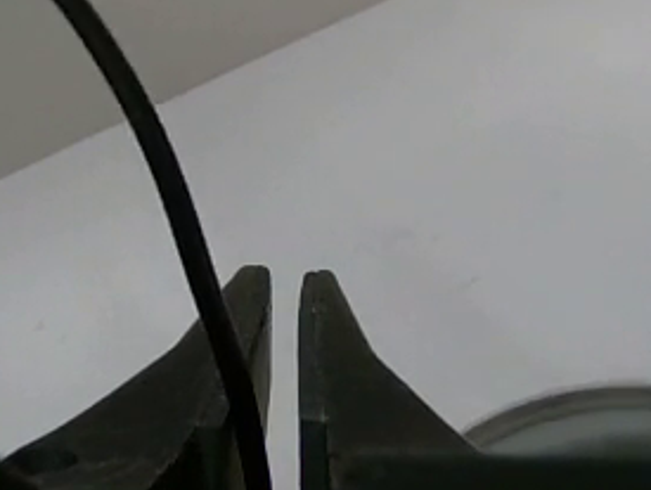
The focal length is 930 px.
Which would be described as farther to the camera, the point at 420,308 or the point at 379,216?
the point at 379,216

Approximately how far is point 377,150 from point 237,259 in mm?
130

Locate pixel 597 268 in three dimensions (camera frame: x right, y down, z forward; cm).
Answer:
(14.3, 1.2, 49.2)

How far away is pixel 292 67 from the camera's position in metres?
0.770

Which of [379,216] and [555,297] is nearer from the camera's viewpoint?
[555,297]

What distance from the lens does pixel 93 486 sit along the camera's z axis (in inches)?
2.65

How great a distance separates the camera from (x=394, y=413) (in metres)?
0.089

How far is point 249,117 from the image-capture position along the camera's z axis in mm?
719

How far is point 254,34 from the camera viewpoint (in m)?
0.790

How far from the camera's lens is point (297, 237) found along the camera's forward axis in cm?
58.1

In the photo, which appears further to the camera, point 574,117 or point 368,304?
point 574,117

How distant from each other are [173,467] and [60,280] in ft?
1.842

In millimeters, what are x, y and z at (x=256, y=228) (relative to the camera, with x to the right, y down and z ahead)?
(-44, -11, 601)

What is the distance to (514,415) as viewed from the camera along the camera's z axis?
14.99 inches

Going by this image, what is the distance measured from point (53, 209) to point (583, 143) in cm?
38.1

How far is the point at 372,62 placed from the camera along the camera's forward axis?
0.740 meters

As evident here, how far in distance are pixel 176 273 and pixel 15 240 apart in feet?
0.506
